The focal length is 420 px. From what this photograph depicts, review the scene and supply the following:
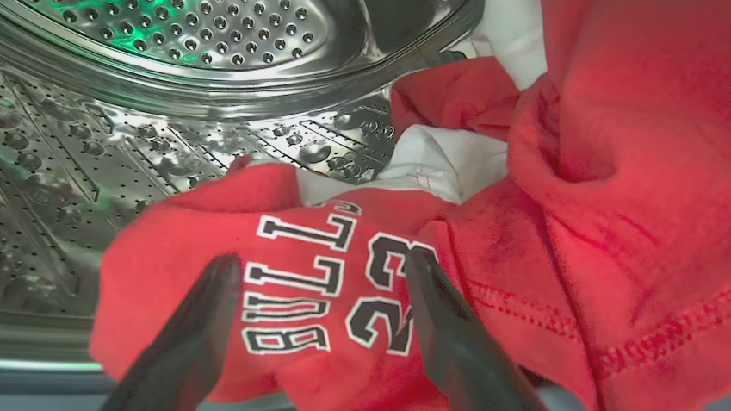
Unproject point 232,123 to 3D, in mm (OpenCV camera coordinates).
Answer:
(-112, -69, 351)

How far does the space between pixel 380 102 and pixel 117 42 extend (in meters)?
0.205

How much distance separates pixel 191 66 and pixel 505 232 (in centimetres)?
30.0

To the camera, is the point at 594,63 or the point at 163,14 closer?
the point at 594,63

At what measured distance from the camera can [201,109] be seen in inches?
13.47

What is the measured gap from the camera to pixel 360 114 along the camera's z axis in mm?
348

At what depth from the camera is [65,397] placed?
10.1cm

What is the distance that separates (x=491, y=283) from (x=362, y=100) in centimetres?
26.7

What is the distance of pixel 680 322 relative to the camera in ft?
0.293

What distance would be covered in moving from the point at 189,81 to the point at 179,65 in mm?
14

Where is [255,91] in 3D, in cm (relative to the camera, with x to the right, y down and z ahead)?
(-9.3, -9.6, 35.3)

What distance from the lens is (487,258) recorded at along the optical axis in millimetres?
118

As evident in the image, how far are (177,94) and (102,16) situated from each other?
0.073m

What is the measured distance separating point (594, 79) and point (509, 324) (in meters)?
0.069

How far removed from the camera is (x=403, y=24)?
1.152 ft

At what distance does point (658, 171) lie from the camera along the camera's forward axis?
3.65 inches

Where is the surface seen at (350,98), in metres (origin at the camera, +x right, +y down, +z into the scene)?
(-0.013, -0.090, 0.361)

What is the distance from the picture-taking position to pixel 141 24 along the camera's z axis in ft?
0.991

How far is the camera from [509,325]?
110 millimetres

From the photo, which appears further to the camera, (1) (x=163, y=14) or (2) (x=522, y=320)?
(1) (x=163, y=14)
